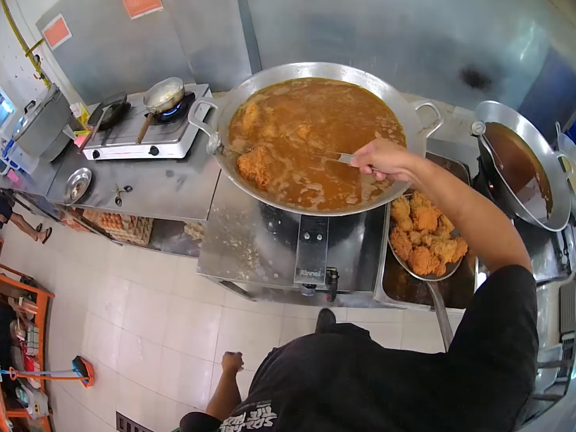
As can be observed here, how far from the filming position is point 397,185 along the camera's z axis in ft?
1.651

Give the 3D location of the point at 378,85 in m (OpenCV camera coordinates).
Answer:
(0.283, -0.400, 0.628)

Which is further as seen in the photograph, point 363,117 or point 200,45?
point 200,45

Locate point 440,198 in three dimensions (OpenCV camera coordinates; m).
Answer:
(0.238, -0.026, 0.321)

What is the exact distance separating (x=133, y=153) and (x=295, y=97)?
0.730 metres

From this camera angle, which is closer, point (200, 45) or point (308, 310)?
point (200, 45)

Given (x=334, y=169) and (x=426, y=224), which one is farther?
(x=426, y=224)

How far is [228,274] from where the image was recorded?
0.699 m

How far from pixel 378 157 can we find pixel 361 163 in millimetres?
44

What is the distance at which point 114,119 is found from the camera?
91.6cm

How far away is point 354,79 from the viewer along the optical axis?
0.662 meters

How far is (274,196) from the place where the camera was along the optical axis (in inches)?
20.53

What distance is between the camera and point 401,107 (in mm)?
578

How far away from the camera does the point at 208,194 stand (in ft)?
3.323

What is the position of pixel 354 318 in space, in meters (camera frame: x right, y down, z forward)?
(0.423, 0.649, 1.386)

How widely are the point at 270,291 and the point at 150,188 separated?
0.936m

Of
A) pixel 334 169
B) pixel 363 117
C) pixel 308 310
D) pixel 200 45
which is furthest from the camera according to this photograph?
pixel 308 310

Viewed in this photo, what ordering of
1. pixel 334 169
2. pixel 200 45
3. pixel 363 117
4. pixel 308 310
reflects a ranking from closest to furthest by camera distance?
pixel 334 169, pixel 363 117, pixel 200 45, pixel 308 310

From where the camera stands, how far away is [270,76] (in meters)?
0.668

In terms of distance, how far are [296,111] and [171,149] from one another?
1.767 feet

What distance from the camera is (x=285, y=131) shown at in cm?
59.1

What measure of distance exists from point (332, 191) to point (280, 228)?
0.300 meters

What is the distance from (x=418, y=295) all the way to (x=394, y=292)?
75 mm
